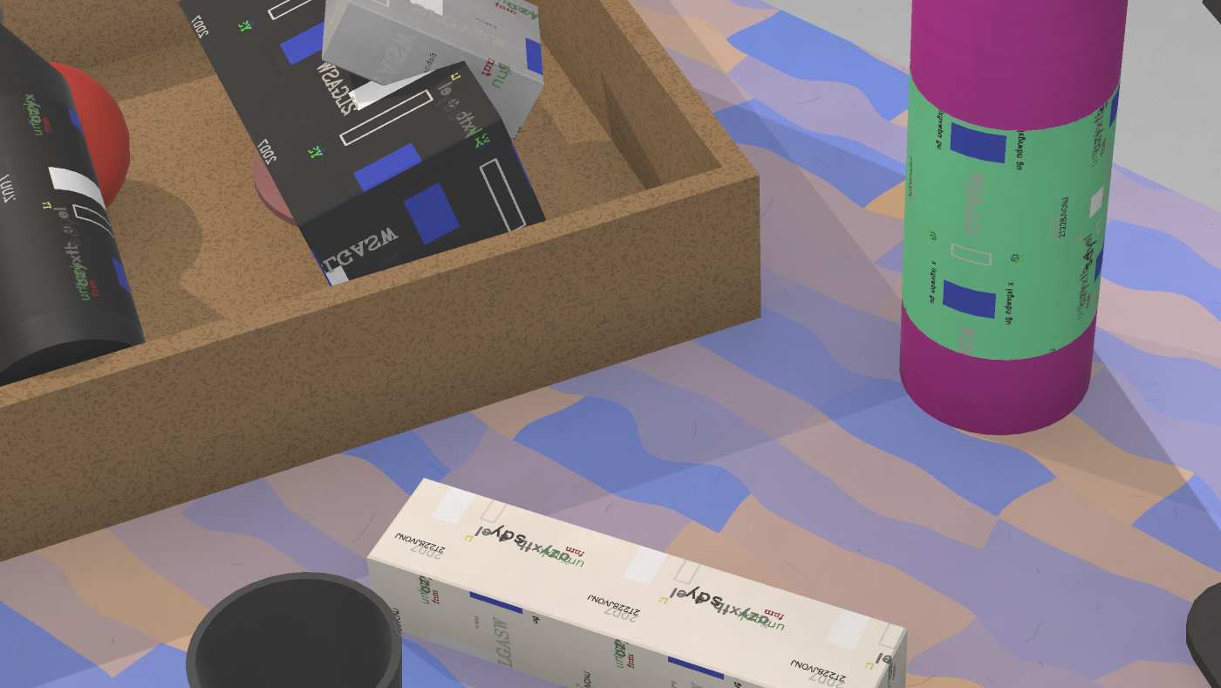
Work out how far the box @ x=441, y=42 is from the camera's viewpoint.
(A) 1.104 m
(B) 2.311 m

A

How far back from the lens is pixel x=1109, y=92?
(A) 4.230 m
(B) 2.026 m
(C) 0.971 m
(D) 0.465 m

C

Does pixel x=849, y=593 fall at a range of less than 0.45 m from the camera?
(A) Yes
(B) No

B

